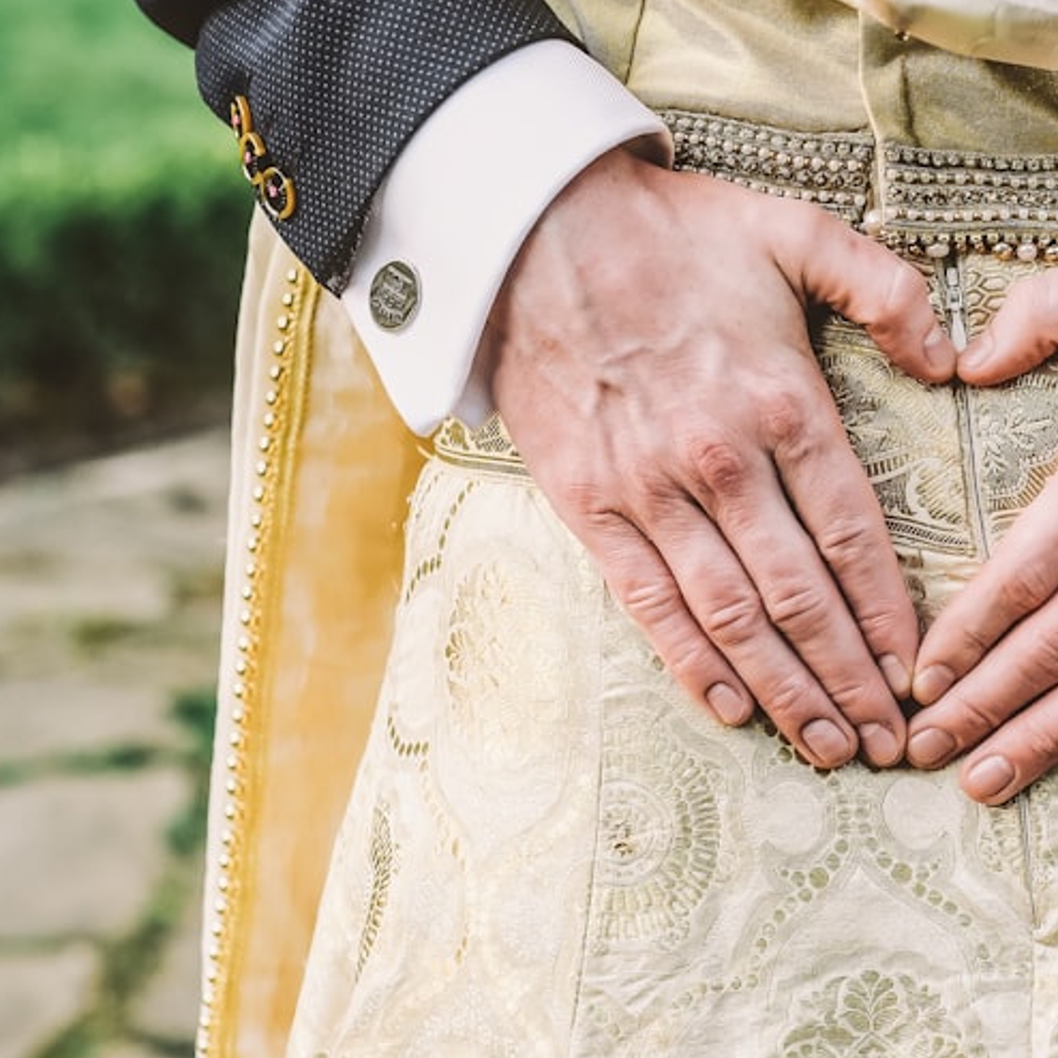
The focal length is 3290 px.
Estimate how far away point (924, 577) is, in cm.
91.6
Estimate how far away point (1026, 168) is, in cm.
93.3
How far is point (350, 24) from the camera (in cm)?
92.9
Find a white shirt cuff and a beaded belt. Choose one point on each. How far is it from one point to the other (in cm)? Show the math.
White shirt cuff: pixel (476, 215), depth ≈ 91.2 cm
Beaded belt: pixel (1037, 187), depth ≈ 93.4 cm
Difference across the image ≈ 15.6 cm
Depth difference = 93.4 - 91.2 = 2.2 cm
Total distance = sqrt(difference across the image^2 + depth difference^2) = sqrt(15.6^2 + 2.2^2) = 15.8 cm
